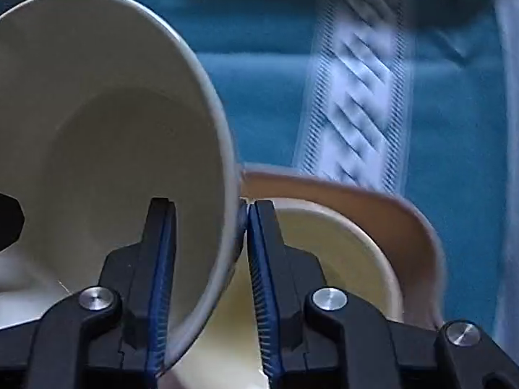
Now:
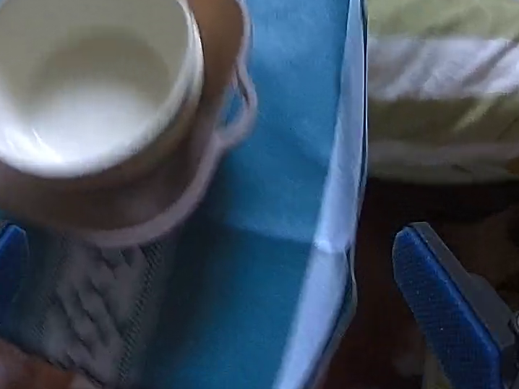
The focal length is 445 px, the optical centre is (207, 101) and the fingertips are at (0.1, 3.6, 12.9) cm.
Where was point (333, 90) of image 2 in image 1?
[495, 268]
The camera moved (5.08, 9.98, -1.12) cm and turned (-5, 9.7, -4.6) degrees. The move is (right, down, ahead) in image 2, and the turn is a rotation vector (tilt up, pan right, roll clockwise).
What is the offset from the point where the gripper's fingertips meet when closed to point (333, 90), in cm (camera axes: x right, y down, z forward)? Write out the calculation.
In image 1: (495, 268)
Lens distortion: too large to triangulate
Depth ~ 25.2 cm
Right of the camera ~ 7.4 cm
Down from the camera ~ -0.7 cm
From the fingertips = (right, down, depth) - fingertips = (7.4, -0.7, 25.2) - (0.1, 3.6, 12.9) = (7.3, -4.3, 12.3) cm
Would closing now pinch that exact spot? no
